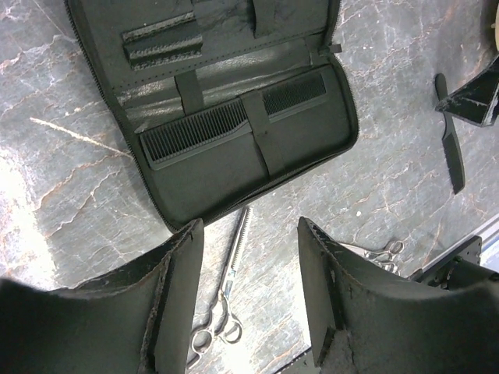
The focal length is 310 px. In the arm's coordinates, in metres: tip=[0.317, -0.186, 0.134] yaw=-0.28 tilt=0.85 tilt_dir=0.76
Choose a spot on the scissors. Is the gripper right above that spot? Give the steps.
Scissors: pixel (231, 327)
Where the gripper would land: (181, 189)
Offset right in the image ≈ 0.049 m
Offset up in the image ≈ -0.153 m
Image right, in the arm's axes = (cos(yaw), sin(yaw)) = (cos(-0.28), sin(-0.28)) = (0.961, -0.276)
Image up, in the arm's axes = (-sin(yaw), cos(yaw)) = (0.276, 0.961)
Move = offset right × image right + offset up × image up = 0.049 × (0.961, -0.276) + (-0.153) × (0.276, 0.961) = (0.005, -0.161) m
New position = tip + move = (0.317, -0.186) + (0.005, -0.161) = (0.322, -0.347) m
Distance to move = √(0.005² + (-0.161)²) = 0.161 m
Lined up (within 0.02 m)? 0.161 ≥ 0.02, so no
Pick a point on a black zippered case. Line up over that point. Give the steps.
Black zippered case: pixel (228, 97)
Where the gripper would land: (181, 189)
Offset right in the image ≈ 0.043 m
Offset up in the image ≈ 0.075 m
Image right, in the arm's axes = (cos(yaw), sin(yaw)) = (cos(-0.28), sin(-0.28)) = (0.961, -0.276)
Image up, in the arm's axes = (-sin(yaw), cos(yaw)) = (0.276, 0.961)
Move = offset right × image right + offset up × image up = 0.043 × (0.961, -0.276) + 0.075 × (0.276, 0.961) = (0.062, 0.060) m
New position = tip + move = (0.317, -0.186) + (0.062, 0.060) = (0.379, -0.126) m
Distance to move = √(0.062² + 0.060²) = 0.086 m
Lined up to begin with (within 0.02 m)? 0.086 ≥ 0.02, so no
